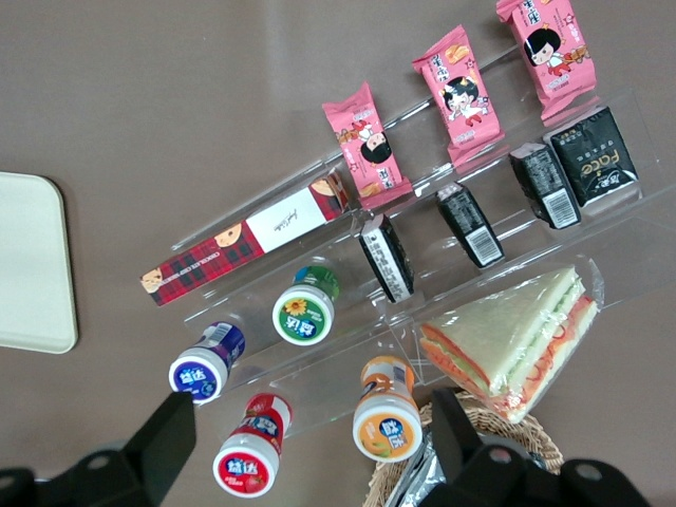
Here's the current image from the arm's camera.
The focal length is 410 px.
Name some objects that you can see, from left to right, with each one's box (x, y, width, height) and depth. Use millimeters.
1. white plastic tray: [0, 173, 77, 181]; 602 mm
2. red plaid cookie box: [140, 172, 208, 133]; 400 mm
3. clear plastic display rack: [173, 48, 503, 391]; 487 mm
4. white bottle red cap: [213, 435, 67, 64]; 347 mm
5. white bottle green label: [277, 297, 49, 44]; 372 mm
6. white bottle green label: [294, 266, 45, 35]; 419 mm
7. pink snack packet: [322, 81, 90, 129]; 420 mm
8. white bottle orange label: [354, 356, 66, 106]; 320 mm
9. black snack box: [359, 214, 55, 89]; 373 mm
10. woven wicker basket: [363, 392, 201, 115]; 541 mm
11. silver foil packet: [386, 433, 59, 74]; 508 mm
12. pink snack packet: [412, 25, 93, 145]; 395 mm
13. wrapped sandwich: [420, 266, 178, 156]; 288 mm
14. black snack box: [437, 183, 67, 85]; 354 mm
15. pink snack packet: [496, 0, 101, 120]; 384 mm
16. black snack box: [510, 143, 71, 86]; 341 mm
17. black snack box: [544, 107, 94, 99]; 352 mm

